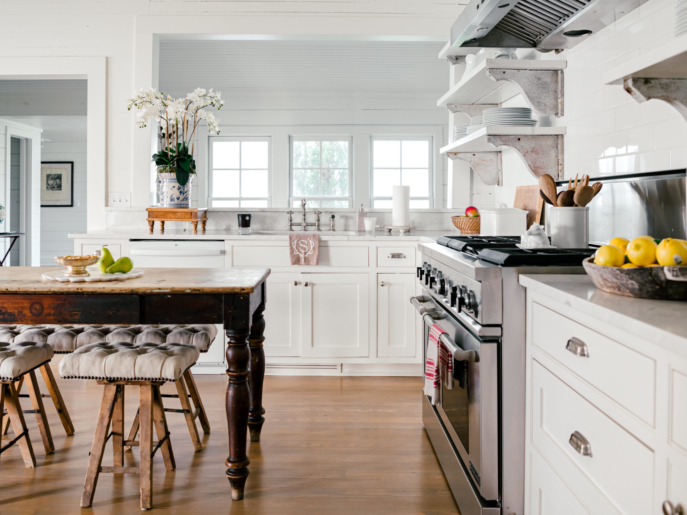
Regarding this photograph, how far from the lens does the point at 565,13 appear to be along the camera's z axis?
2.15 meters

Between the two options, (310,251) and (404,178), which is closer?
(310,251)

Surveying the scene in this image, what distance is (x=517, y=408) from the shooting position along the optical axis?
5.25ft

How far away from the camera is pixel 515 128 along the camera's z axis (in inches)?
101

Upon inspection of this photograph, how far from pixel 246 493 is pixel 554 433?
1.33m

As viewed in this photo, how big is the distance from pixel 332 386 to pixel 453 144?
1.75 m

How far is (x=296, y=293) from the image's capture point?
12.2 ft

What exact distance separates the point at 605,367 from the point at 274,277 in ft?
9.25

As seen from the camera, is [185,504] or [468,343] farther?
[185,504]

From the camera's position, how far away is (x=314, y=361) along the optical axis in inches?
148

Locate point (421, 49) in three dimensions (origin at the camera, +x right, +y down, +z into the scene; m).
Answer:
(0.90, -2.40, 6.11)

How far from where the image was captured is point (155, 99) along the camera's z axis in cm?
393

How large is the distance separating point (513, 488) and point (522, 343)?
17.5 inches

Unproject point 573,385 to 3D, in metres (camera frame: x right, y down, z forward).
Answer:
(0.54, 0.30, 1.24)

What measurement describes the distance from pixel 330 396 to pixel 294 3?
2.99 metres

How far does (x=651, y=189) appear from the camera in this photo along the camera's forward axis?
5.89 ft

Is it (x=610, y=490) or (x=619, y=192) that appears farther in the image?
(x=619, y=192)

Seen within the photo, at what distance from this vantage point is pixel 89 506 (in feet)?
6.69

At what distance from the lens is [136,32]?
4196mm

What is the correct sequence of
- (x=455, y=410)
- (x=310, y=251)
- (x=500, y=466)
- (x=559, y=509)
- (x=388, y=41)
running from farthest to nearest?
(x=388, y=41) → (x=310, y=251) → (x=455, y=410) → (x=500, y=466) → (x=559, y=509)

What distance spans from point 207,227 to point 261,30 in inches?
63.8

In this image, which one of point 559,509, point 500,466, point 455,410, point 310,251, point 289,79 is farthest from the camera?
point 289,79

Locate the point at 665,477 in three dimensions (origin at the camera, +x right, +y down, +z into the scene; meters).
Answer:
(0.54, 0.37, 0.89)
